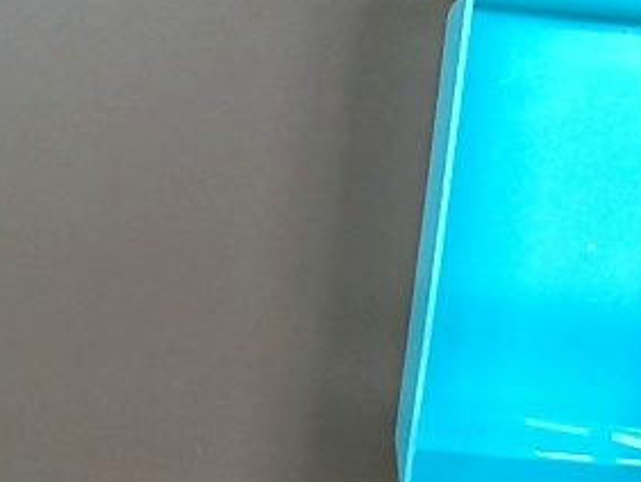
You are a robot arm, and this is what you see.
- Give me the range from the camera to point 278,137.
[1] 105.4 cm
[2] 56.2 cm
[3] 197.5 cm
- [2] 56.2 cm
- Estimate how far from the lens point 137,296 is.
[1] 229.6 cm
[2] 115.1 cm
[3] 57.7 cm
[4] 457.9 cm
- [3] 57.7 cm
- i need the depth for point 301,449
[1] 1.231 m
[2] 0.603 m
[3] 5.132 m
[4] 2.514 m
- [2] 0.603 m
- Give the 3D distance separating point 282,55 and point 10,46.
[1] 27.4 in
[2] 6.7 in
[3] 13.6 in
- [2] 6.7 in
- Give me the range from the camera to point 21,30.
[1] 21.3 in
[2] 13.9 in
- [1] 21.3 in
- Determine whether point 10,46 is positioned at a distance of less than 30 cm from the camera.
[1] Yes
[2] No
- [2] No
